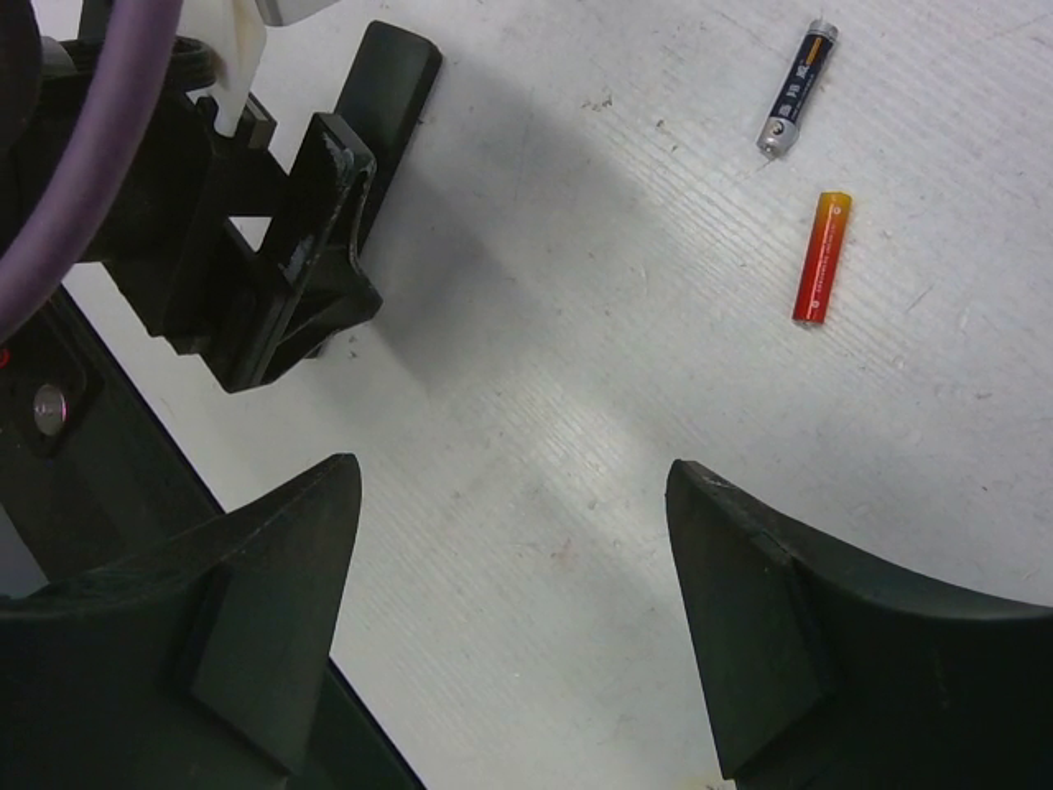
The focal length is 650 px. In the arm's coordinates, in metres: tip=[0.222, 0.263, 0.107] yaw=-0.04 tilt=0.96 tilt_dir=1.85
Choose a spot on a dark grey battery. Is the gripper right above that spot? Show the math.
Dark grey battery: pixel (780, 130)
Spot straight below the gripper: (627, 448)
Error right in the picture ≈ 0.056 m
Error up in the picture ≈ 0.110 m
Picture right, in the arm's axes = (cos(yaw), sin(yaw)) = (cos(-0.04), sin(-0.04)) = (0.999, -0.040)
Picture up, in the arm's axes = (-sin(yaw), cos(yaw)) = (0.040, 0.999)
Move = error right × picture right + error up × picture up = 0.056 × (0.999, -0.040) + 0.110 × (0.040, 0.999) = (0.060, 0.108) m
Target = tip + move = (0.222, 0.263) + (0.060, 0.108) = (0.282, 0.371) m
Distance to move = √(0.060² + 0.108²) = 0.124 m
Lined up (within 0.02 m)? 0.124 ≥ 0.02, so no
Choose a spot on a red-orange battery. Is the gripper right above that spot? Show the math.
Red-orange battery: pixel (834, 204)
Spot straight below the gripper: (627, 448)
Error right in the picture ≈ 0.072 m
Error up in the picture ≈ 0.083 m
Picture right, in the arm's axes = (cos(yaw), sin(yaw)) = (cos(-0.04), sin(-0.04)) = (0.999, -0.040)
Picture up, in the arm's axes = (-sin(yaw), cos(yaw)) = (0.040, 0.999)
Move = error right × picture right + error up × picture up = 0.072 × (0.999, -0.040) + 0.083 × (0.040, 0.999) = (0.075, 0.080) m
Target = tip + move = (0.222, 0.263) + (0.075, 0.080) = (0.297, 0.343) m
Distance to move = √(0.075² + 0.080²) = 0.110 m
Lined up (within 0.02 m)? 0.110 ≥ 0.02, so no
